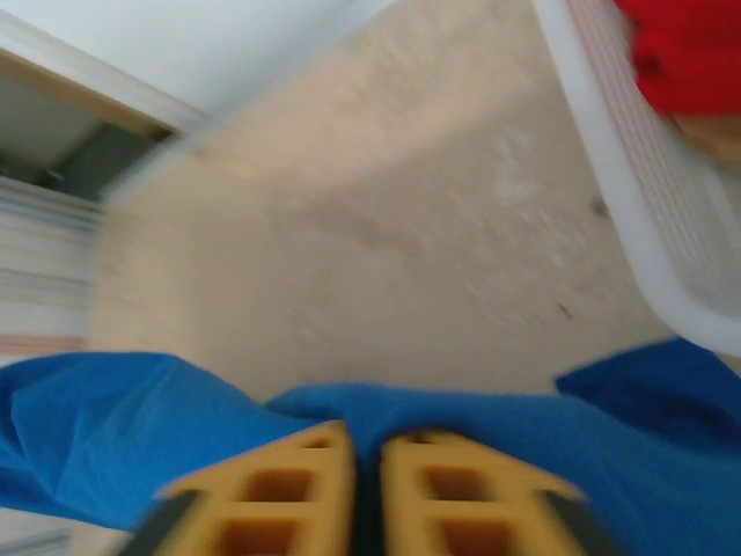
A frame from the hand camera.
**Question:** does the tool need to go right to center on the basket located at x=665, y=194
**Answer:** Yep

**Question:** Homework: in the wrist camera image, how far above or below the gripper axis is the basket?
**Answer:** Up by 11 millimetres

